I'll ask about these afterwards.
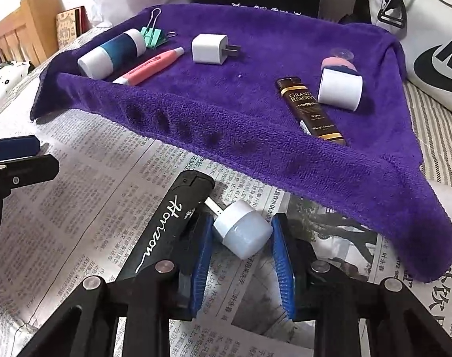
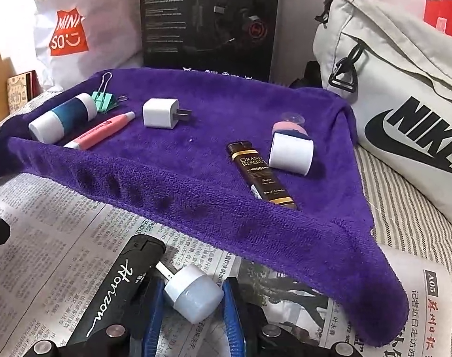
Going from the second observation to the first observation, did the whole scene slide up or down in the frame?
up
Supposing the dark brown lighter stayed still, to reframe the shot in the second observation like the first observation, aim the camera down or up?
down
